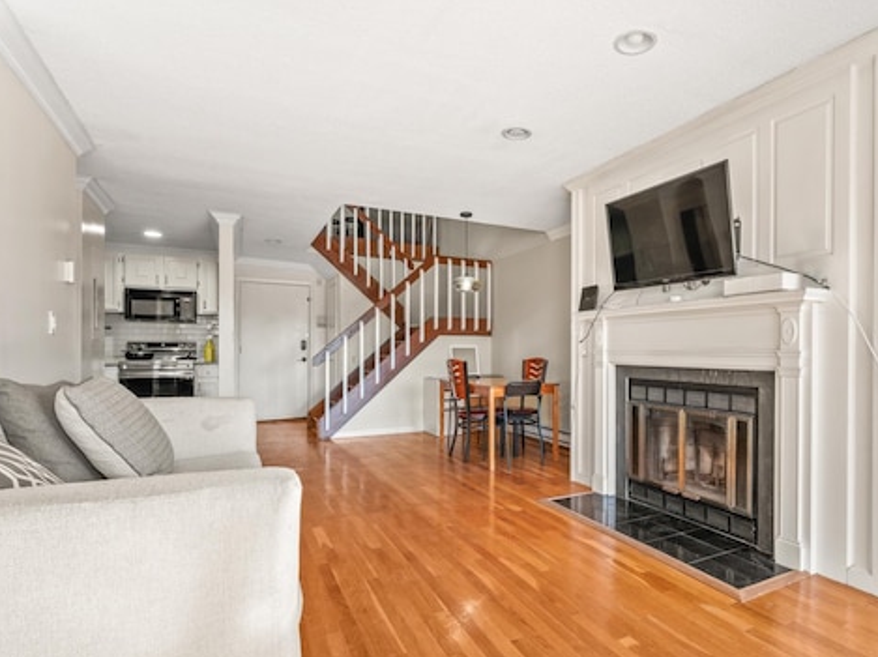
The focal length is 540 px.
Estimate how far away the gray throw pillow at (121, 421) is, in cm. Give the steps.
Opposite edges: (76, 384), (152, 475)
Actual size ≈ 35.8 cm
Size in pixels = √((152 - 76)² + (475 - 384)²) = 119 px
Distance = focal length × actual size / size in pixels = 540 × 35.8 / 119 = 162.5 cm
